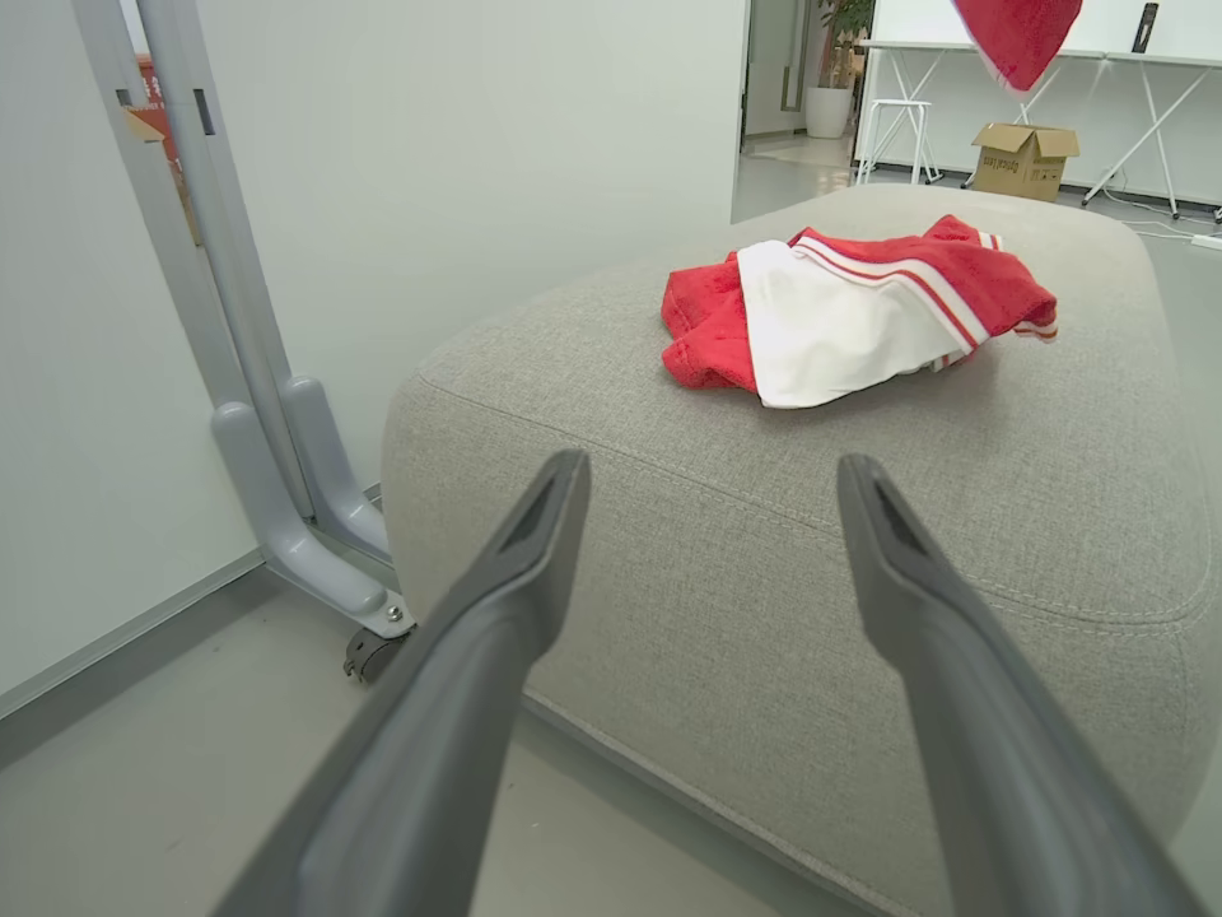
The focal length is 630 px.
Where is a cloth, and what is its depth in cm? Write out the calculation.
Pixel: (826, 313)
Edges: (664, 359), (1016, 258)
Size in pixels = sqrt((1016 - 664)^2 + (359 - 258)^2) = 366 px
Real size ≈ 20.0 cm
Depth = focal length * real size / size in pixels = 630 * 20.0 / 366 = 34.4 cm
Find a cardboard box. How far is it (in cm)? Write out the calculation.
Pixel: (1018, 163)
Edges: (979, 157), (1064, 165)
Size in pixels = sqrt((1064 - 979)^2 + (165 - 157)^2) = 85 px
Real size ≈ 37.0 cm
Depth = focal length * real size / size in pixels = 630 * 37.0 / 85 = 274.2 cm
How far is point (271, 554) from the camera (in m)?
0.637
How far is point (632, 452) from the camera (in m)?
0.361
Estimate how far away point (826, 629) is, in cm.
30.3
